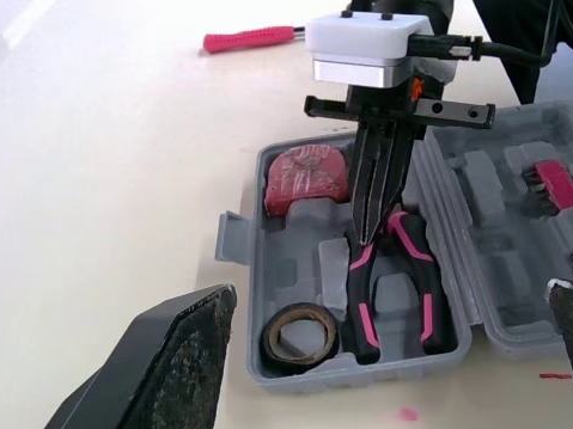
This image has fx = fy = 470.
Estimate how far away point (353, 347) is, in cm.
24.8
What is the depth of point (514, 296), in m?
0.264
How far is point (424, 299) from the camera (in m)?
0.257
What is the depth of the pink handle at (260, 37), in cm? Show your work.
Actual size: about 10.0 cm
Opposite edges: (203, 45), (293, 34)
Size in the image = sqrt((293 - 203)^2 + (45 - 34)^2) = 91 px
Distance = focal length * actual size / size in the image = 470 * 10.0 / 91 = 51.6 cm
